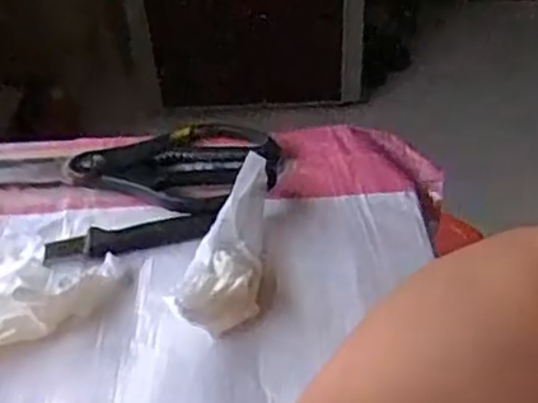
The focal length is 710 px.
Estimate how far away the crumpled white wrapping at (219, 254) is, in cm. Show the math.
Edge pixels: (264, 160), (178, 314)
Real size ≈ 10.0 cm
Size in pixels = √((264 - 178)² + (314 - 160)²) = 176 px
Depth = focal length · real size / size in pixels = 710 · 10.0 / 176 = 40.3 cm
